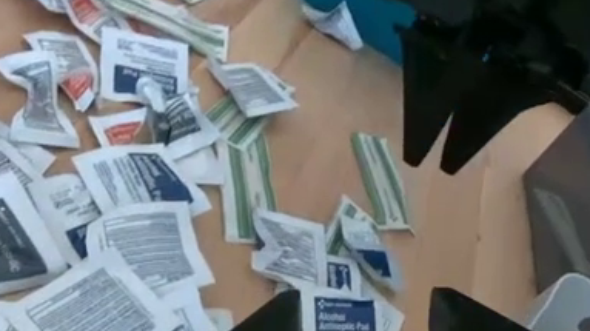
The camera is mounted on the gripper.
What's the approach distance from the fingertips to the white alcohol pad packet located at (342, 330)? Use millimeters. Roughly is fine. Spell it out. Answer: One hundred twenty-nine millimetres.
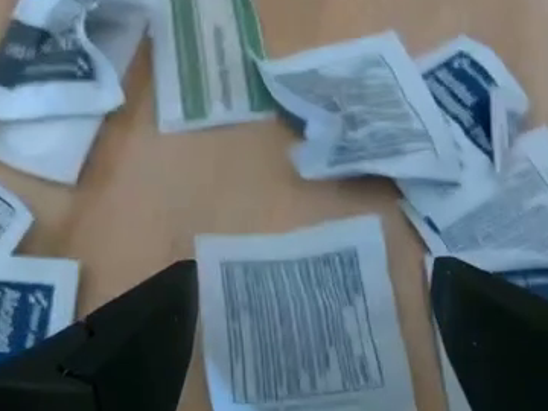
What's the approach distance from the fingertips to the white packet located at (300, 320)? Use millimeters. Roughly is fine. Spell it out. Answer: Nine millimetres.
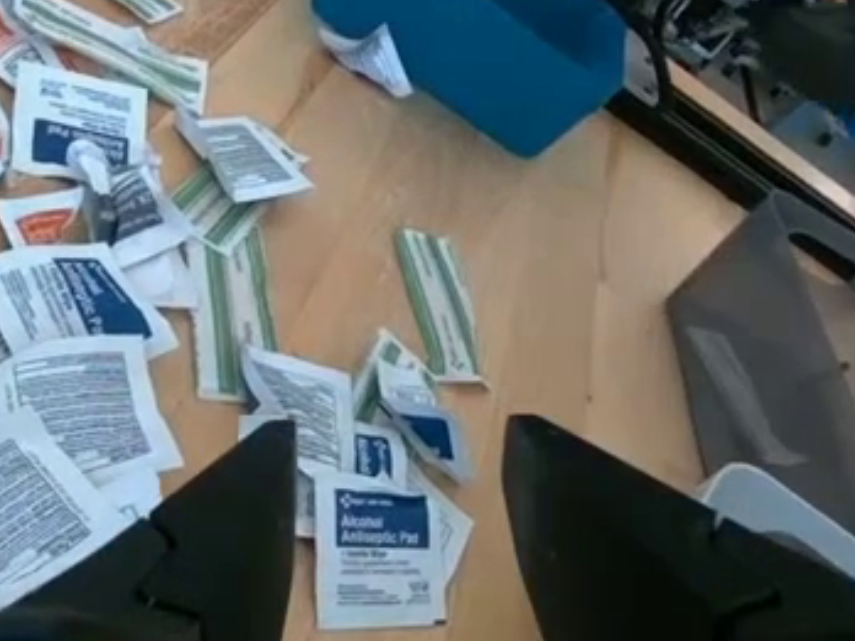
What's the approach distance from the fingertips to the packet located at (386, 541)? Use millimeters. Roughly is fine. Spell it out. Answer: One hundred twenty-seven millimetres.
